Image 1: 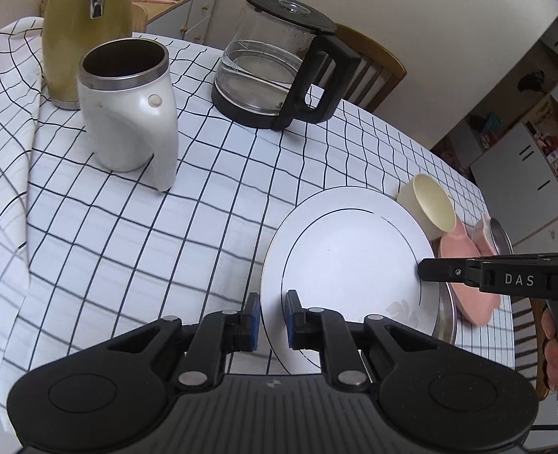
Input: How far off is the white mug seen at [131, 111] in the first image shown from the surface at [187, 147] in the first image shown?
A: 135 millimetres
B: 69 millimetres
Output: A
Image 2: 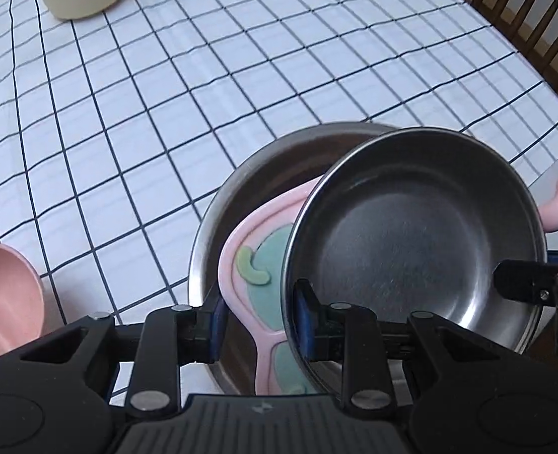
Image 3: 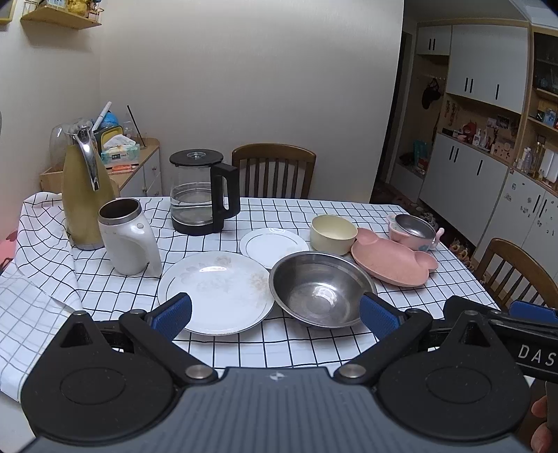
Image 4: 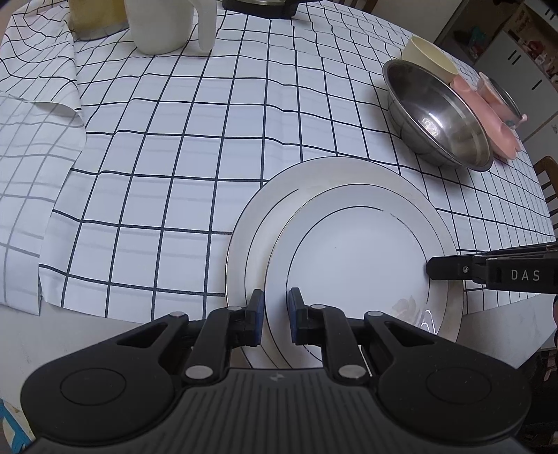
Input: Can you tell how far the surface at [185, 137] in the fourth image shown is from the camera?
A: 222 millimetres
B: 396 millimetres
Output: A
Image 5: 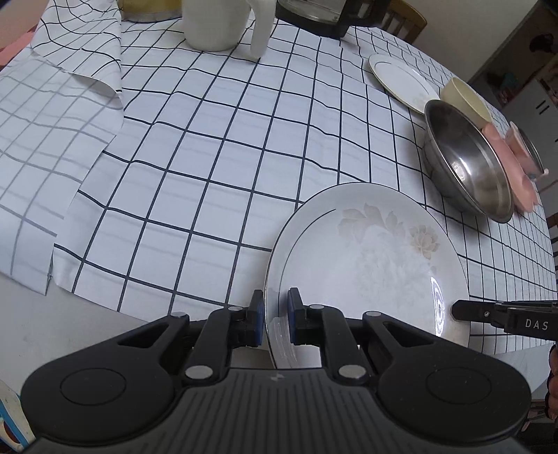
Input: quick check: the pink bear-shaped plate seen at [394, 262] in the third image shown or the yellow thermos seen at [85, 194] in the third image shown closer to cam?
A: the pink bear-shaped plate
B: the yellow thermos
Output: B
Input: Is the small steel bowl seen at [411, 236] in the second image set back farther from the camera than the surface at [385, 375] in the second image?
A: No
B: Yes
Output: B
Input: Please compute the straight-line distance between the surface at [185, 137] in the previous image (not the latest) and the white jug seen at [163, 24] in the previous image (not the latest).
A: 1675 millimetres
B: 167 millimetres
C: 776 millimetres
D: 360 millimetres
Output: B
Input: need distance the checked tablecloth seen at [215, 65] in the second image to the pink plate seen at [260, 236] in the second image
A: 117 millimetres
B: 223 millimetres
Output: B
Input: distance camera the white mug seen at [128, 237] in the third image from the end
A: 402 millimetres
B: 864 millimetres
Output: A
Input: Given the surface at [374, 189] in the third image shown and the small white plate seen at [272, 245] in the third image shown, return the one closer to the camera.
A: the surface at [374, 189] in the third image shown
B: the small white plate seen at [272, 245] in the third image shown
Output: B
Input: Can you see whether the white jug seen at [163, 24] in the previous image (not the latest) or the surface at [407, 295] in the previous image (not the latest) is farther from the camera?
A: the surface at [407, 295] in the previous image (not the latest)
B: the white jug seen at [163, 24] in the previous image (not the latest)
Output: B
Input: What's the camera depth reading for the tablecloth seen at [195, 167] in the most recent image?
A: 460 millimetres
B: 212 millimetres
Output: B
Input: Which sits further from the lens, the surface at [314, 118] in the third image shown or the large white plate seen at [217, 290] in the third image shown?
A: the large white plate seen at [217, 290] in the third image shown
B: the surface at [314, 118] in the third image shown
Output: B
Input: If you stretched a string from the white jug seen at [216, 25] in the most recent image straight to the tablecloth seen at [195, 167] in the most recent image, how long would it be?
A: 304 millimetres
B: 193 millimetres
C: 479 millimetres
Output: B
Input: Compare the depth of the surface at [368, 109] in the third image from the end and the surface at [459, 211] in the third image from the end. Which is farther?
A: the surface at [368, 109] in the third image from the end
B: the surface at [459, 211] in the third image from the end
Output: B
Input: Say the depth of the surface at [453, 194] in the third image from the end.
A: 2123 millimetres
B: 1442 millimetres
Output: A
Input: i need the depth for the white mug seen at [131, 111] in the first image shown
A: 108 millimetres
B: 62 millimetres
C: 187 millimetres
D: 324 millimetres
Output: C
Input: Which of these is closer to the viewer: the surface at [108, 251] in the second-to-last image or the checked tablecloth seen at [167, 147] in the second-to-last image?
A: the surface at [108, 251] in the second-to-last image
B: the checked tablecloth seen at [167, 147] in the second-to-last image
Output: A
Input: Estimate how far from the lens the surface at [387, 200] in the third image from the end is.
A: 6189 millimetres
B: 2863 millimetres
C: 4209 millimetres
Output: B
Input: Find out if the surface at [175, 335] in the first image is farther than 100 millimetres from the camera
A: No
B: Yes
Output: A
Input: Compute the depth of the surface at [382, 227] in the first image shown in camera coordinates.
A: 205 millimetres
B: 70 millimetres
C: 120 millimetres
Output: A
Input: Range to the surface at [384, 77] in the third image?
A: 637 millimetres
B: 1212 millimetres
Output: B
